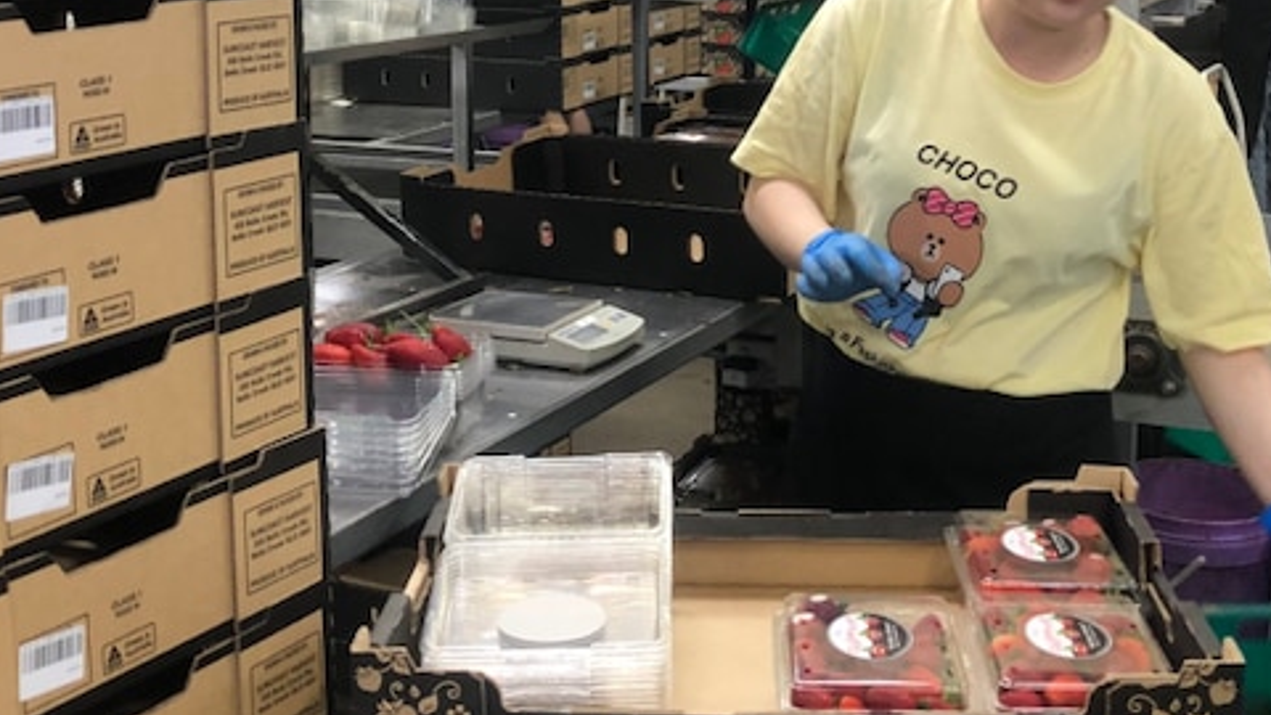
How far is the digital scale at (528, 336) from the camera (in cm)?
261.7
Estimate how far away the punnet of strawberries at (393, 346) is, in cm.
227.5
